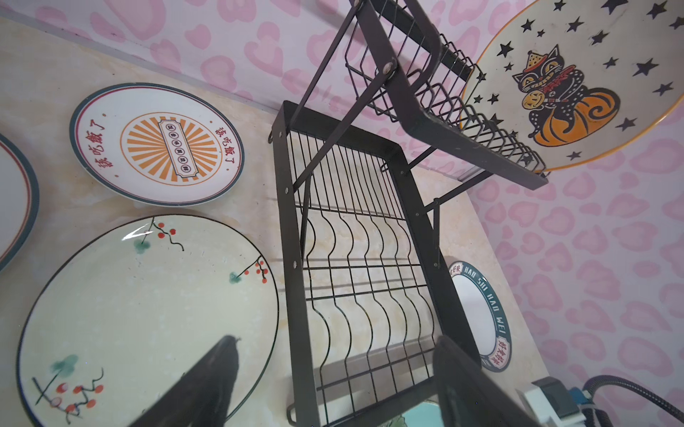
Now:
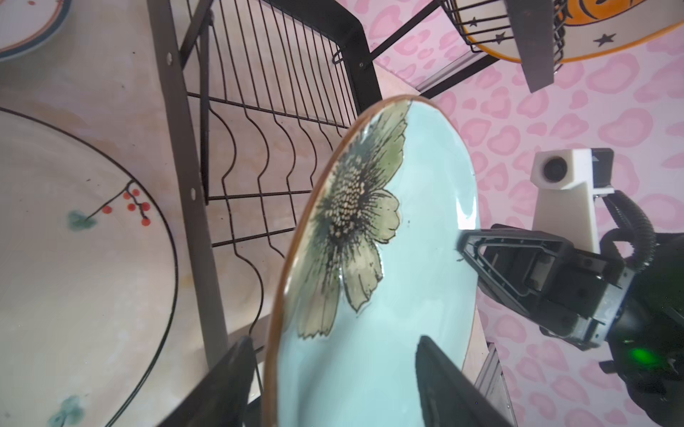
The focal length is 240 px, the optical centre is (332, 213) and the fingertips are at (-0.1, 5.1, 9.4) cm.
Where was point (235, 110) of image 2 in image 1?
[315, 212]
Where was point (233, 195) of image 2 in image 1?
[313, 267]
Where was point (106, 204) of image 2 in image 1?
[246, 269]
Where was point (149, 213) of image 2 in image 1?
[266, 275]
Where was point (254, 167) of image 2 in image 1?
[325, 248]
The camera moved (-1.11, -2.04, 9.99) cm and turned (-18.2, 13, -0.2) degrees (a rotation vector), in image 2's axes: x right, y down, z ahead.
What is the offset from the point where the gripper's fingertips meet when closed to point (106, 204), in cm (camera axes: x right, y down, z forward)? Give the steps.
In image 1: (246, 269)
Lens distortion: small
Without the rotation = (246, 269) rotated by (18.2, -13, 0.2) degrees = (181, 193)
Shift in x = 181 − 106 = 75 px
Pixels from centre = 181 − 332 = -151 px
Depth = (focal length × move right − pixels from centre × move ahead) ÷ shift = (240 × (-1.11) − (-151) × 9.99) ÷ 75 = (-266.4 − (-1508.49)) ÷ 75 = 1242.09 ÷ 75 = 16.6 cm
Right of the camera = (x − centre x) × depth ÷ focal length = (106 − 332) × 16.6 ÷ 240 = -15.6 cm
Down from the camera = (y − centre y) × depth ÷ focal length = (204 − 213) × 16.6 ÷ 240 = -0.6 cm
From the fingertips = (right, down, depth) − fingertips = (-15.6, -0.6, 16.6) − (-0.1, 5.1, 9.4) = (-15.5, -5.7, 7.2) cm
If I closed now, would that point be between the fingertips? no
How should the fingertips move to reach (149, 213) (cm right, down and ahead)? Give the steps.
In image 1: (266, 275)
Lens distortion: small
Without the rotation = (266, 275) rotated by (18.2, -13, 0.2) degrees = (205, 199)
Shift in x = 205 − 149 = 56 px
Pixels from centre = 205 − 332 = -127 px
Depth = (focal length × move right − pixels from centre × move ahead) ÷ shift = (240 × (-1.11) − (-127) × 9.99) ÷ 56 = (-266.4 − (-1268.73)) ÷ 56 = 1002.33 ÷ 56 = 17.9 cm
Right of the camera = (x − centre x) × depth ÷ focal length = (149 − 332) × 17.9 ÷ 240 = -13.6 cm
Down from the camera = (y − centre y) × depth ÷ focal length = (213 − 213) × 17.9 ÷ 240 = 0.0 cm
From the fingertips = (right, down, depth) − fingertips = (-13.6, 0.0, 17.9) − (-0.1, 5.1, 9.4) = (-13.5, -5.1, 8.5) cm
If I closed now, would that point be between the fingertips? no
